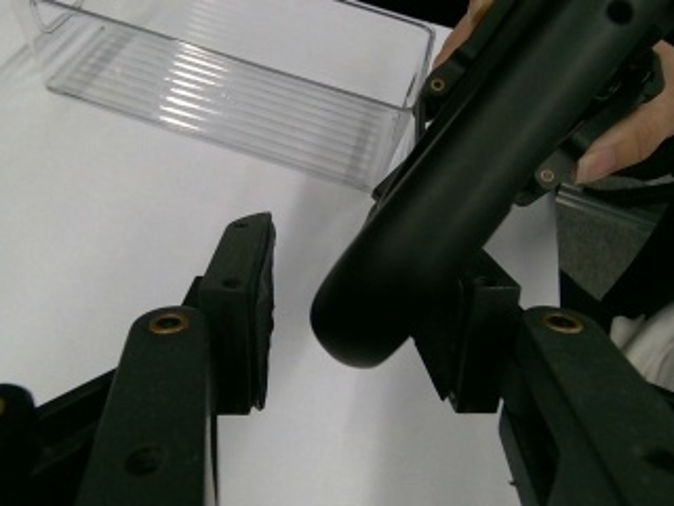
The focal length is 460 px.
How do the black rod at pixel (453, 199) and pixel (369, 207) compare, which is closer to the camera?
the black rod at pixel (453, 199)

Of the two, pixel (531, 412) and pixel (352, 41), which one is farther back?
pixel (352, 41)

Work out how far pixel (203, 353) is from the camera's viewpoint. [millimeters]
approximately 67mm

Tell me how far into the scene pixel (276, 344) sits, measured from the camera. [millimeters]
approximately 247mm

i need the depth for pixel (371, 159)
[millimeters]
approximately 335mm

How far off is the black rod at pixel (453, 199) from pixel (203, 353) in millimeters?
approximately 46mm

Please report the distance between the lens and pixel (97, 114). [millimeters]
approximately 310mm

